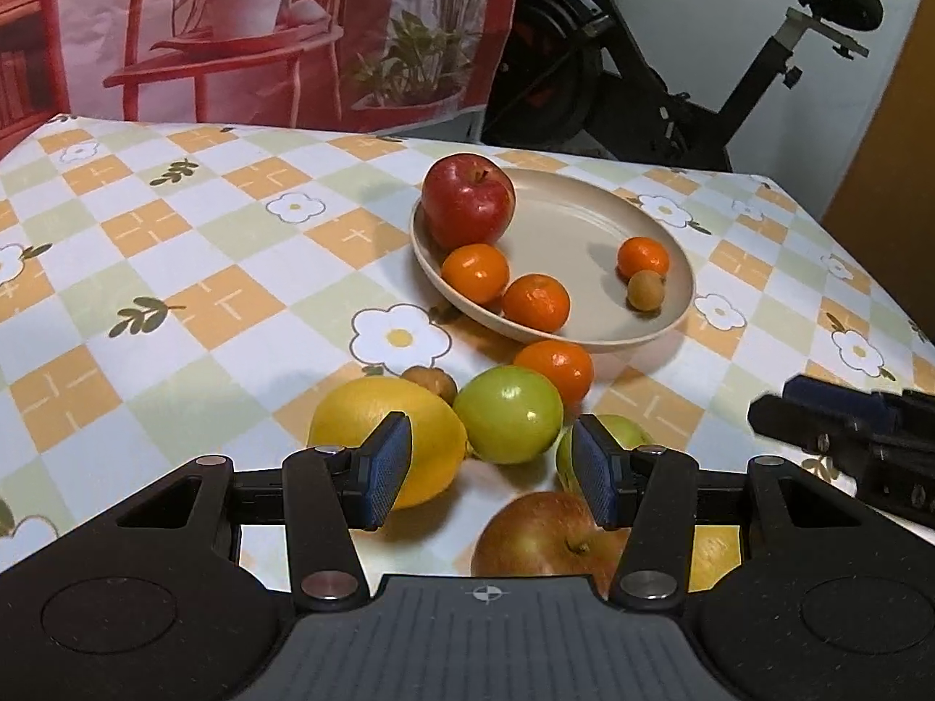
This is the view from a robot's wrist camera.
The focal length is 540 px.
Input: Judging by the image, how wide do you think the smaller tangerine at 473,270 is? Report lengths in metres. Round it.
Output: 0.04
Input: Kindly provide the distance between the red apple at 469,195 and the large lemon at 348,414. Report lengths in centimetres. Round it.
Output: 17
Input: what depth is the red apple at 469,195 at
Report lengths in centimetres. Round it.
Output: 33
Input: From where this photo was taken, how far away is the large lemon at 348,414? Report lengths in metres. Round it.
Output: 0.19
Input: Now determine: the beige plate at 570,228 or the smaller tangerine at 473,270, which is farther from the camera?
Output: beige plate
